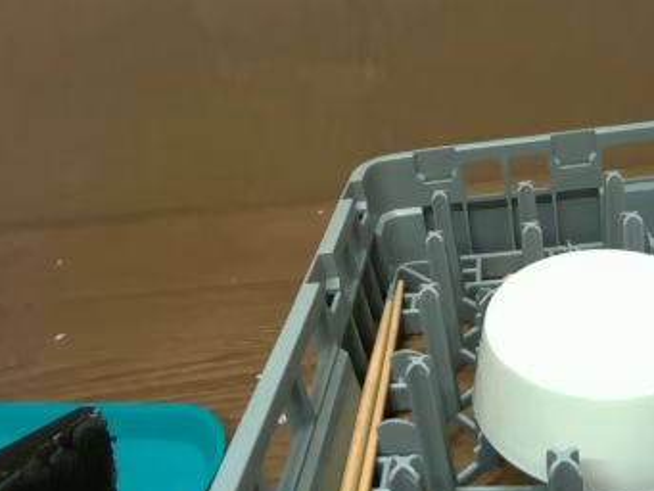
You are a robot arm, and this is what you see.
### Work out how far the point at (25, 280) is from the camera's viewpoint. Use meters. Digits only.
0.66

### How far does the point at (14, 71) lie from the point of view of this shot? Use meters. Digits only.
0.69

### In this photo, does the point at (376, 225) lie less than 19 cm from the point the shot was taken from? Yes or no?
No

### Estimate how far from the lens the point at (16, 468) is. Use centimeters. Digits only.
8

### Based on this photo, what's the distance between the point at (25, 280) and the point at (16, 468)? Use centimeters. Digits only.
63

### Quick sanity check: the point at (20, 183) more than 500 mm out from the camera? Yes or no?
Yes

